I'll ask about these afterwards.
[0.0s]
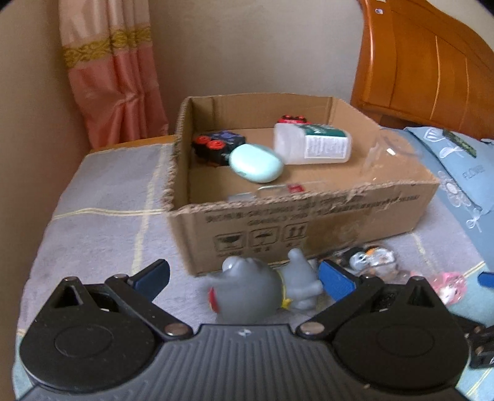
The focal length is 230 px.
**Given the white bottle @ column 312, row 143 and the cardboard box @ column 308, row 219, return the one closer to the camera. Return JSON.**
{"estimate": "cardboard box"}

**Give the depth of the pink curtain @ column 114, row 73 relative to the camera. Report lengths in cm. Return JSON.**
{"estimate_cm": 41.5}

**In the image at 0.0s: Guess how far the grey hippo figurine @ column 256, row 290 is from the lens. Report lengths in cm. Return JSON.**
{"estimate_cm": 12.6}

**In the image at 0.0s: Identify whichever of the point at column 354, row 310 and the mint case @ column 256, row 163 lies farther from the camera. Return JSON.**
{"estimate": "mint case @ column 256, row 163"}

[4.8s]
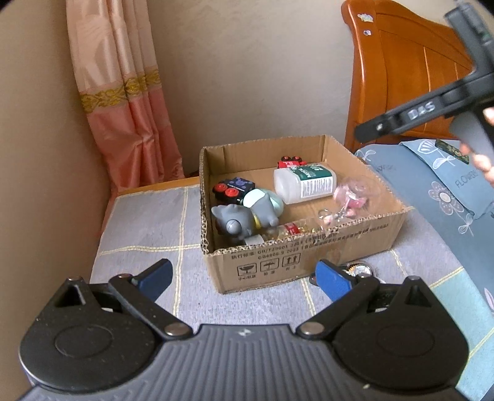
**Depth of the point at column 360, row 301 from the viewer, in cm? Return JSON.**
{"estimate_cm": 7.2}

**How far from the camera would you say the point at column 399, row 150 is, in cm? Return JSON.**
{"estimate_cm": 72.2}

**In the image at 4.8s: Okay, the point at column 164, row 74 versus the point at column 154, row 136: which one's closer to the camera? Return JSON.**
{"estimate": "point at column 154, row 136"}

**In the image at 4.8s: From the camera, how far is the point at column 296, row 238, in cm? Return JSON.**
{"estimate_cm": 21.7}

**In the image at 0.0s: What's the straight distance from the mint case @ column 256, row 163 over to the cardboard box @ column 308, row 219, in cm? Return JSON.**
{"estimate_cm": 10.2}

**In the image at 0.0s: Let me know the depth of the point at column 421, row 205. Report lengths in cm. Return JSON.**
{"estimate_cm": 18.2}

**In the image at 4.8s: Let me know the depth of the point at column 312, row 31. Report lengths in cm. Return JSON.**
{"estimate_cm": 66.4}

